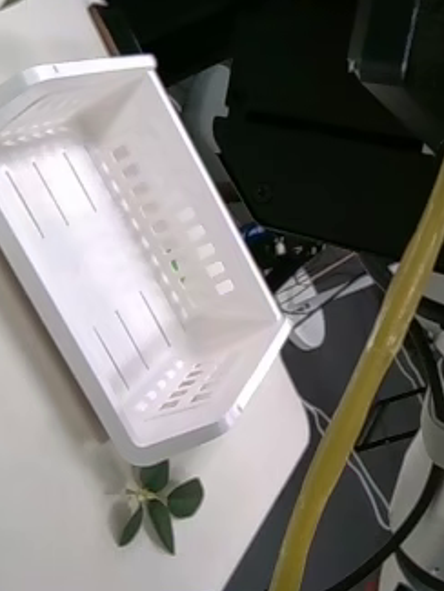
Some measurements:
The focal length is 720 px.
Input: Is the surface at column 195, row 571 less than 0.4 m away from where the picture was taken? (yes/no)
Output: no
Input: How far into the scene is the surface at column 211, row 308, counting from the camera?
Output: The camera is 0.877 m from the surface at column 211, row 308.
